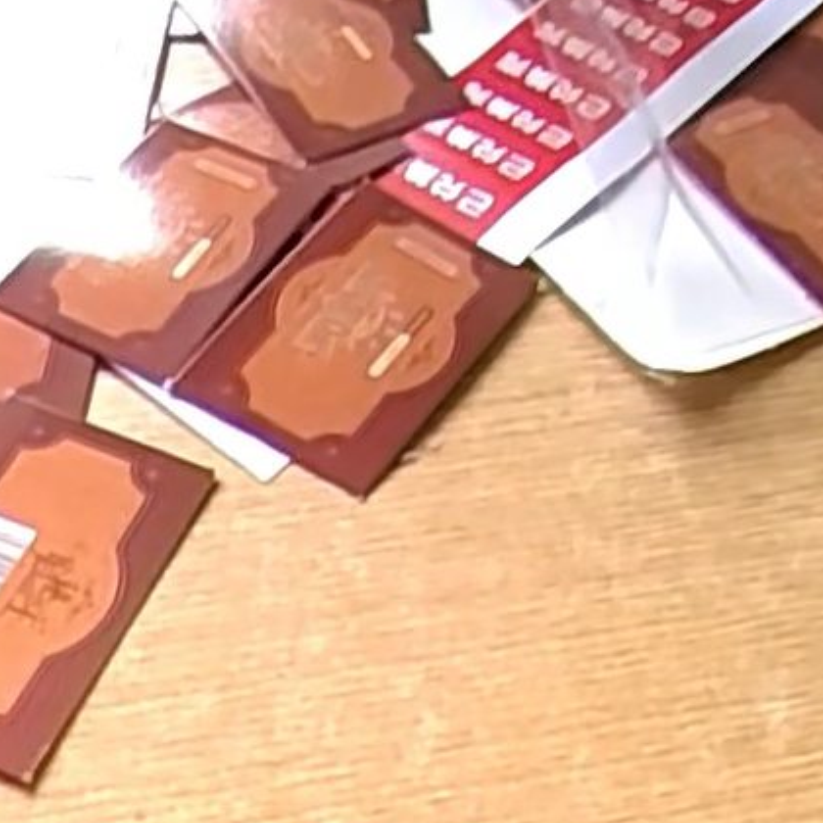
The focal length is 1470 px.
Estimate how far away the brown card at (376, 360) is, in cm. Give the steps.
Edges: (437, 226), (259, 442)
Physical size: about 6.9 cm
Apparent size = sqrt((437 - 259)^2 + (442 - 226)^2) = 280 px
Distance = focal length * physical size / apparent size = 1470 * 6.9 / 280 = 36.2 cm
